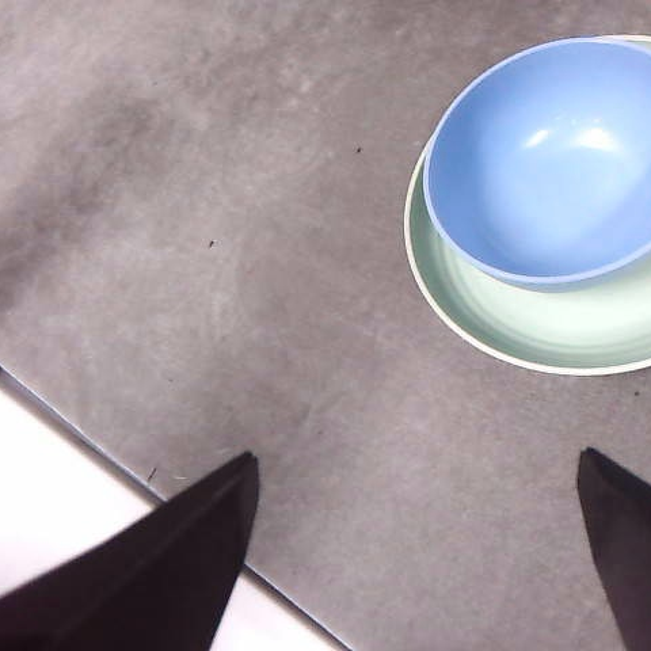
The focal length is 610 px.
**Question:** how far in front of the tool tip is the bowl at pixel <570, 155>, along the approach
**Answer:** 26.7 cm

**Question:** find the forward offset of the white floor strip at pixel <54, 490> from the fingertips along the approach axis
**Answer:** 22.6 cm

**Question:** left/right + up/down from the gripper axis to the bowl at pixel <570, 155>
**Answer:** 8.9 cm to the right / 3.4 cm up

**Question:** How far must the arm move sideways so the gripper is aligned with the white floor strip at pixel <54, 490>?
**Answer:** 23.4 cm to the left

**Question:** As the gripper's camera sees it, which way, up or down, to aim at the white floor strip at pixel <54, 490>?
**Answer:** down

